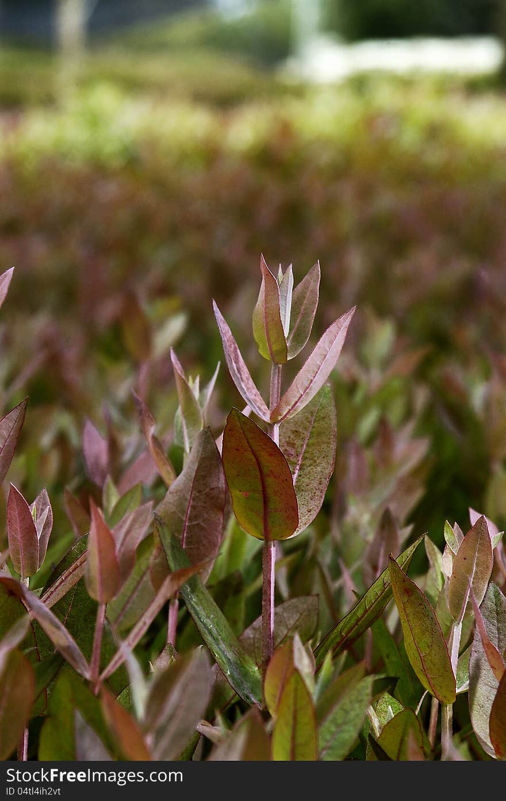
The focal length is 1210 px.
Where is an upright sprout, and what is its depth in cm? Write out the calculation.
Pixel: (249, 445)
Opposite edges: (265, 670), (291, 266)
Size in pixels = sqrt((291 - 265)^2 + (670 - 266)^2) = 405 px
Physical size ≈ 15.3 cm
Depth = focal length * physical size / size in pixels = 1210 * 15.3 / 405 = 45.7 cm
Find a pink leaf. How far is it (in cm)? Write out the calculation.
Pixel: (240, 368)
Opposite edges: (213, 301), (263, 419)
Size in pixels = sqrt((263 - 213)^2 + (419 - 301)^2) = 128 px
Physical size ≈ 4.9 cm
Depth = focal length * physical size / size in pixels = 1210 * 4.9 / 128 = 46.3 cm
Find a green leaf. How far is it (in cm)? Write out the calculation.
Pixel: (215, 629)
Opposite edges: (159, 523), (257, 704)
Size in pixels = sqrt((257 - 159)^2 + (704 - 523)^2) = 206 px
Physical size ≈ 8.0 cm
Depth = focal length * physical size / size in pixels = 1210 * 8.0 / 206 = 47.0 cm
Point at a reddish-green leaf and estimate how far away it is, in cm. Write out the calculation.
Pixel: (310, 452)
Opposite edges: (303, 529), (322, 387)
Size in pixels = sqrt((322 - 303)^2 + (529 - 387)^2) = 143 px
Physical size ≈ 5.7 cm
Depth = focal length * physical size / size in pixels = 1210 * 5.7 / 143 = 48.2 cm
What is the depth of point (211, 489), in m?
0.478
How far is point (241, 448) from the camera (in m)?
0.445
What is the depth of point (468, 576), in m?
0.460
